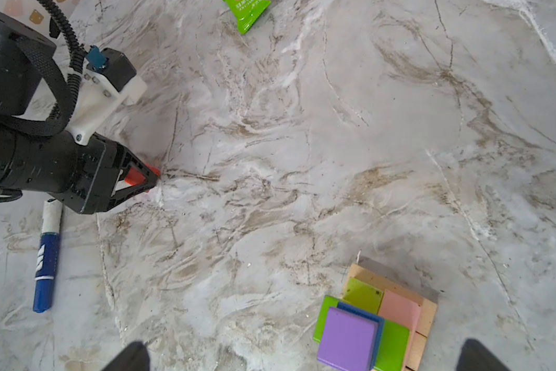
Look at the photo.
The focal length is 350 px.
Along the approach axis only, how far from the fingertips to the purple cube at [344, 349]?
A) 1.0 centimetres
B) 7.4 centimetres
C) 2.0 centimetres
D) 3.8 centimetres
B)
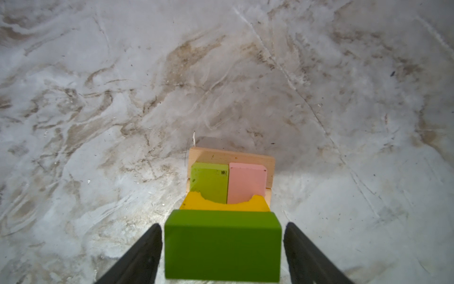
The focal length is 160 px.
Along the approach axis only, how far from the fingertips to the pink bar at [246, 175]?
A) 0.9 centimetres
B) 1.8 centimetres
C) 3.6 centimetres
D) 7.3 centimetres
C)
